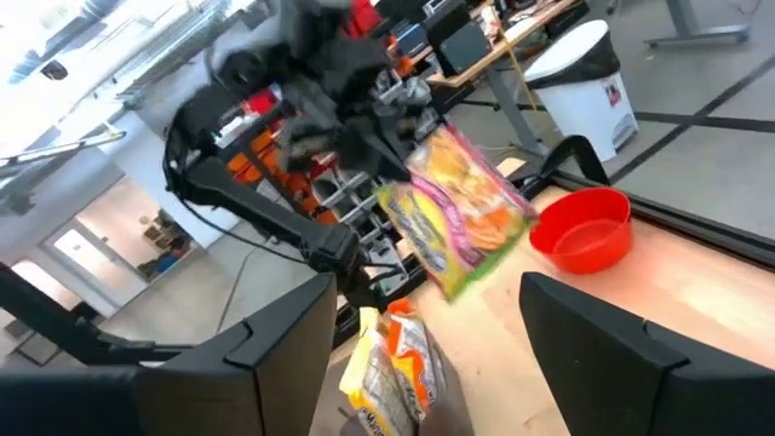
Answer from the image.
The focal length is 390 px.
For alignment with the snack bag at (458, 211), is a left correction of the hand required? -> no
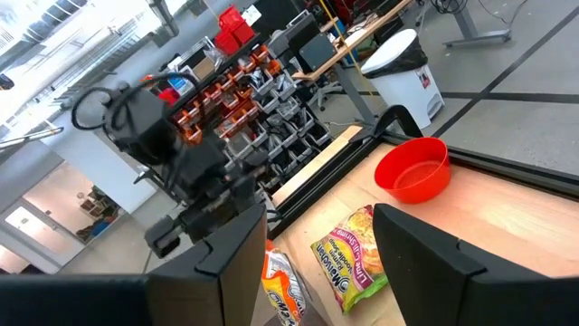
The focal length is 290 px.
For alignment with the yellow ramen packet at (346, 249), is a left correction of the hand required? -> no
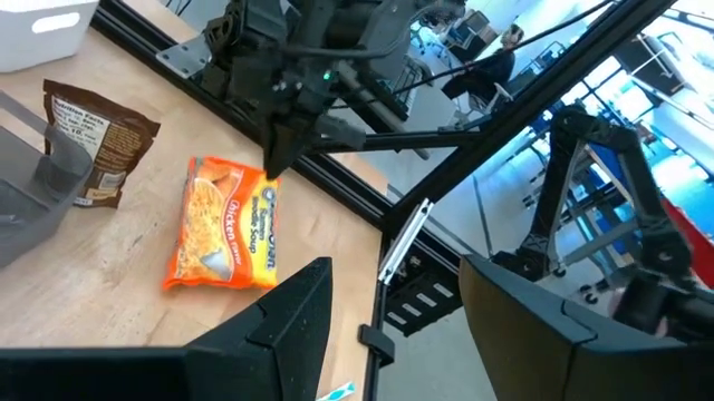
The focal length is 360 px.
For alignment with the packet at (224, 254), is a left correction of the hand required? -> yes
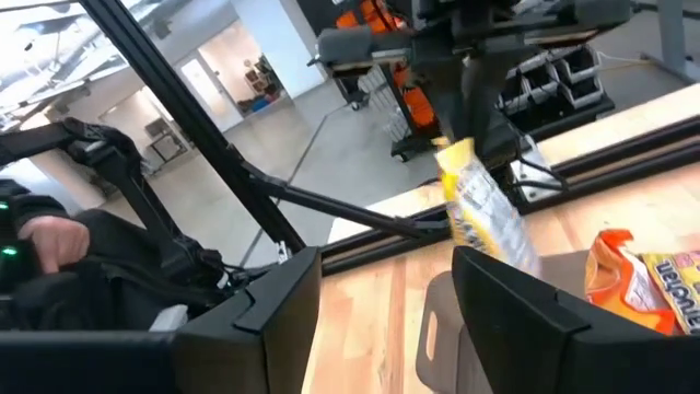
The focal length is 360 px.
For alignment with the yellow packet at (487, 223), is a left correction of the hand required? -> no
